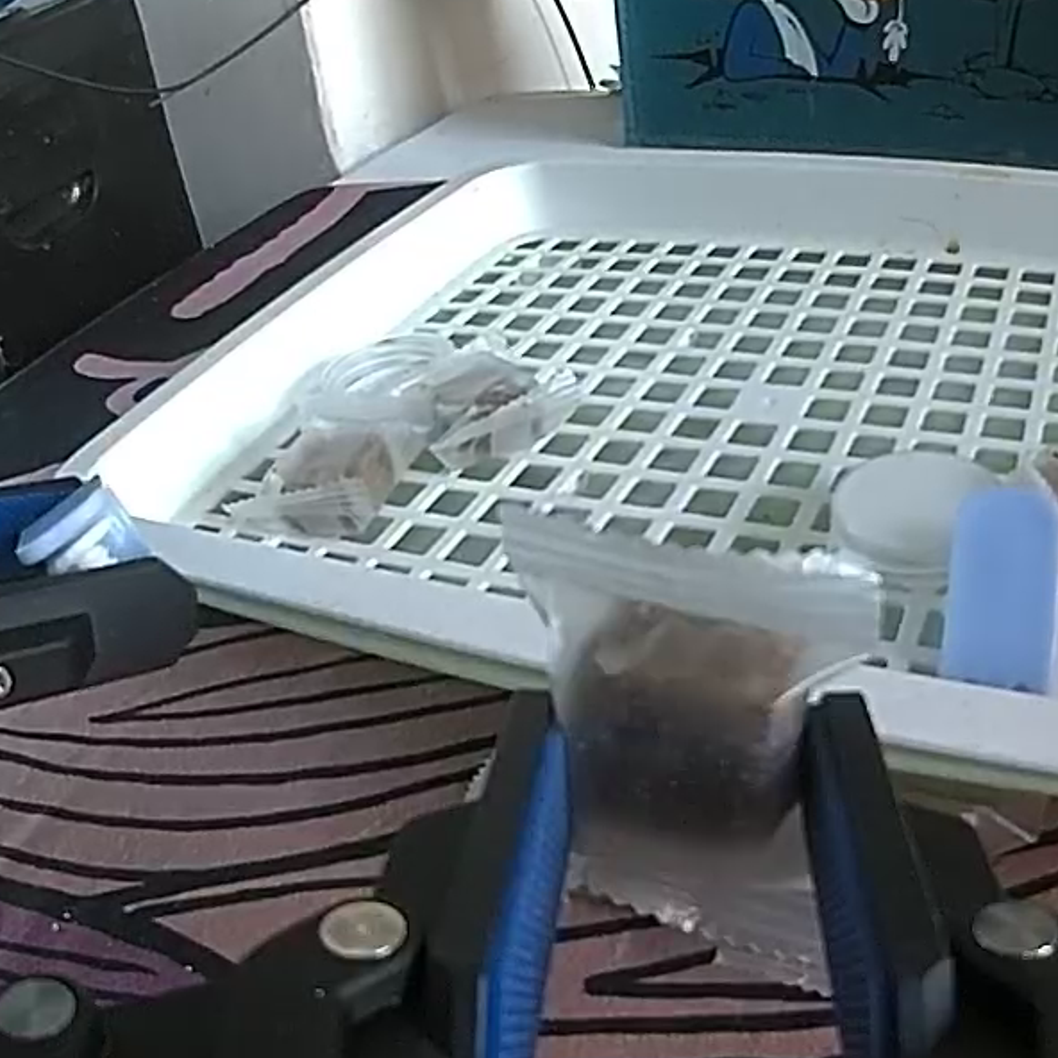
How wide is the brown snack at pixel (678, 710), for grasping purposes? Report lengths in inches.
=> 1.0 inches
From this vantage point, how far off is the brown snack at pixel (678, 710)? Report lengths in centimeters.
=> 11.0 centimeters
